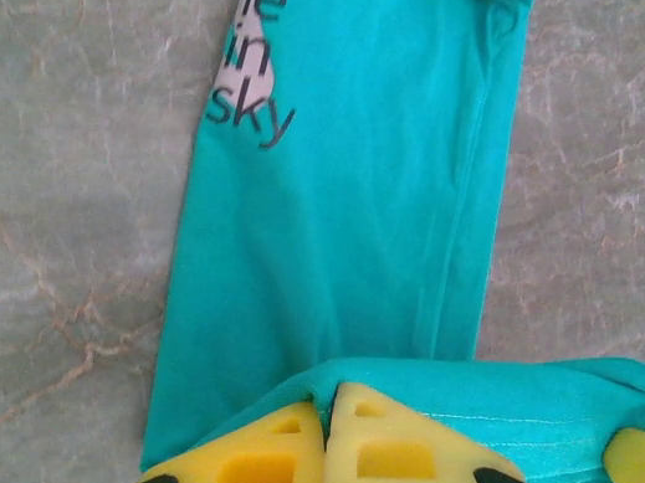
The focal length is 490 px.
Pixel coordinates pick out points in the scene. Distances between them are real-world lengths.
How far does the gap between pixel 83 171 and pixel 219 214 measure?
0.051 meters

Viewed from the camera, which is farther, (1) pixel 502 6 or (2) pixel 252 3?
(1) pixel 502 6

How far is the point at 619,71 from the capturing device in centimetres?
30.6

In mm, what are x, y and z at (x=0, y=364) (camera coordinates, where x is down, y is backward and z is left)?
(42, -167, 111)

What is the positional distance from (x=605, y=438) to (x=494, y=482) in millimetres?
126

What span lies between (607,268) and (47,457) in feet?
1.019

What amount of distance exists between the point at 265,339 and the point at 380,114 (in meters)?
0.112

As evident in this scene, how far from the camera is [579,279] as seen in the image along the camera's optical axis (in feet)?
0.960

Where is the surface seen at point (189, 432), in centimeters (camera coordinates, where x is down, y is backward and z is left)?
(7.4, -18.8, 5.1)

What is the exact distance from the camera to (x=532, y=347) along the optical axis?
0.907 ft

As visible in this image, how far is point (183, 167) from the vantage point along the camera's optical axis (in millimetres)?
192

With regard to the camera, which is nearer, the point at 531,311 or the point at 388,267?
the point at 388,267

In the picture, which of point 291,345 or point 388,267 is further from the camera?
point 388,267

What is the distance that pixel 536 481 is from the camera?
15.1 cm

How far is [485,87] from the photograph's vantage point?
0.248 meters

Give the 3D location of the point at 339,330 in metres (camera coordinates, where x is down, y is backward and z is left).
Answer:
(0.039, -0.214, -0.008)

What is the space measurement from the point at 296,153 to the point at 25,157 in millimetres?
98

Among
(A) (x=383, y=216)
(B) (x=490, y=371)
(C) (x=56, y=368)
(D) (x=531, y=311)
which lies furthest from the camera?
(D) (x=531, y=311)

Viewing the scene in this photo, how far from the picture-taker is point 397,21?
8.81 inches

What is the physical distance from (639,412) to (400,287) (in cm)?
10.3

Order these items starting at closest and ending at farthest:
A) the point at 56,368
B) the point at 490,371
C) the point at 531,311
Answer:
the point at 490,371 → the point at 56,368 → the point at 531,311

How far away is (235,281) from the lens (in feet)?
0.633

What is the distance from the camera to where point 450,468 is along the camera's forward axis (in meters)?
0.065
